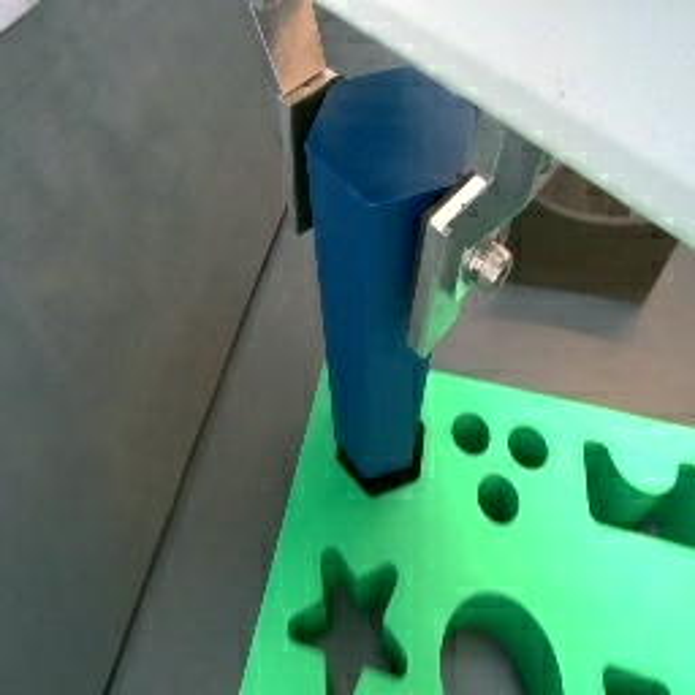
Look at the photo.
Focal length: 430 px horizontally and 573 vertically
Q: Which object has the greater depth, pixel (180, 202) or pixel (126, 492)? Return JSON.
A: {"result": "pixel (180, 202)"}
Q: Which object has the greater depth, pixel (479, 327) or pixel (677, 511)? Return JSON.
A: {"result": "pixel (479, 327)"}
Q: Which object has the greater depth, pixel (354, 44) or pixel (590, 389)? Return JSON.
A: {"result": "pixel (354, 44)"}
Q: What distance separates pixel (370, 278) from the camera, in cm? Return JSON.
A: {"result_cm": 13.7}
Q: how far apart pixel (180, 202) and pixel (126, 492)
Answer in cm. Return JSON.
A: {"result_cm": 17.2}
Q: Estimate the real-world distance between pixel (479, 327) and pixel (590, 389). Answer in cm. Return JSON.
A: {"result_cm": 8.8}
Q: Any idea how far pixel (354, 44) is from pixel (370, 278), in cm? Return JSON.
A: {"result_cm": 47.3}
